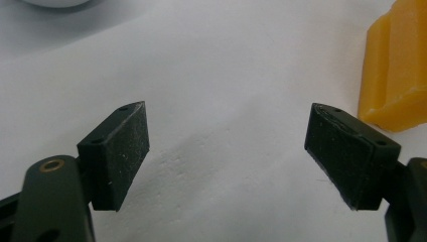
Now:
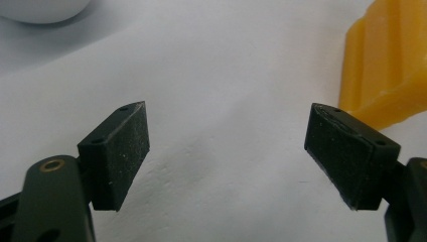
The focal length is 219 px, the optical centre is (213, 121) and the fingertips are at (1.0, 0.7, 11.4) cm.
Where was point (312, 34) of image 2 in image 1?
[332, 30]
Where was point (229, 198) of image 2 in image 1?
[244, 192]
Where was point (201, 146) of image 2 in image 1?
[216, 139]
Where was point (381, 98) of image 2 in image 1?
[410, 95]
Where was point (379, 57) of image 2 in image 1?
[407, 53]
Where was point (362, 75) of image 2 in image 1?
[386, 71]
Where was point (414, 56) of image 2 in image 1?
out of view
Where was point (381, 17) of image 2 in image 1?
[409, 12]
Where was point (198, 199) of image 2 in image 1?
[212, 192]
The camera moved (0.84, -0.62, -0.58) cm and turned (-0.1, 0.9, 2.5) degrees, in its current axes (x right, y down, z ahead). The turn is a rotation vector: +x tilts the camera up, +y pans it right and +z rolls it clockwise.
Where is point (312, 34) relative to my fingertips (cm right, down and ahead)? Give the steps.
In image 1: (332, 30)
Lens distortion: small
Corrected for the turn = (332, 30) rotated by (0.1, -0.9, -2.5) degrees = (324, 25)
Parallax in x = 324 - 312 = 12 px
Pixels from centre = 324 - 213 = 111 px
Depth = (focal length * move right - pixels from centre * move ahead) / parallax = (219 * 0.84 - 111 * (-0.58)) / 12 = (183.96 - (-64.38)) / 12 = 248.34 / 12 = 20.7 cm
Right of the camera = (x - centre x) * depth / focal length = (312 - 213) * 20.7 / 219 = 9.4 cm
Down from the camera = (y - centre y) * depth / focal length = (34 - 121) * 20.7 / 219 = -8.2 cm
From the fingertips = (right, down, depth) - fingertips = (9.4, -8.2, 20.7) - (1.0, 0.7, 11.4) = (8.4, -8.9, 9.3) cm
Between the fingers? no
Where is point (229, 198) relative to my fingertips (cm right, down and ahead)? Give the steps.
In image 1: (244, 192)
Lens distortion: small
Corrected for the turn = (244, 192) rotated by (0.1, -0.9, -2.5) degrees = (244, 190)
Parallax in x = 244 - 229 = 15 px
Pixels from centre = 244 - 213 = 31 px
Depth = (focal length * move right - pixels from centre * move ahead) / parallax = (219 * 0.84 - 31 * (-0.58)) / 15 = (183.96 - (-17.98)) / 15 = 201.94 / 15 = 13.5 cm
Right of the camera = (x - centre x) * depth / focal length = (229 - 213) * 13.5 / 219 = 1.0 cm
Down from the camera = (y - centre y) * depth / focal length = (198 - 121) * 13.5 / 219 = 4.7 cm
From the fingertips = (right, down, depth) - fingertips = (1.0, 4.7, 13.5) - (1.0, 0.7, 11.4) = (0.0, 4.0, 2.1) cm
Between the fingers? no
